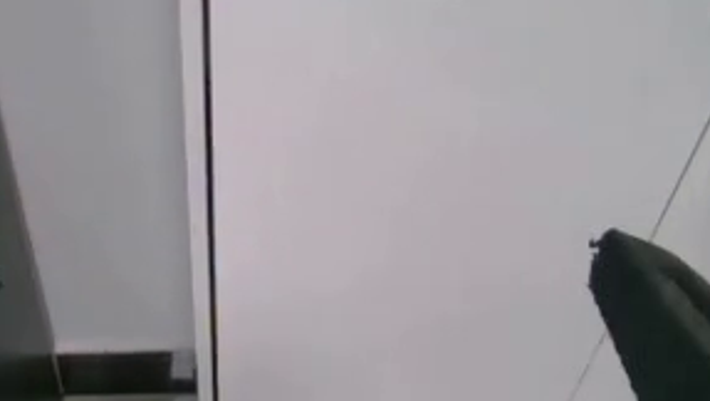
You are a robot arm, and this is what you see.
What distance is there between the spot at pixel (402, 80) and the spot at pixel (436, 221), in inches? 3.6
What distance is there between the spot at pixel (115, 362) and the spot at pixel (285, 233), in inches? 19.6
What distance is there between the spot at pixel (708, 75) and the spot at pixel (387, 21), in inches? 6.1
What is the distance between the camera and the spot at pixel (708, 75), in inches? 16.1
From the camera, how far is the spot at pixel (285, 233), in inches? 17.0
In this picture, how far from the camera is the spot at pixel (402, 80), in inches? 15.2
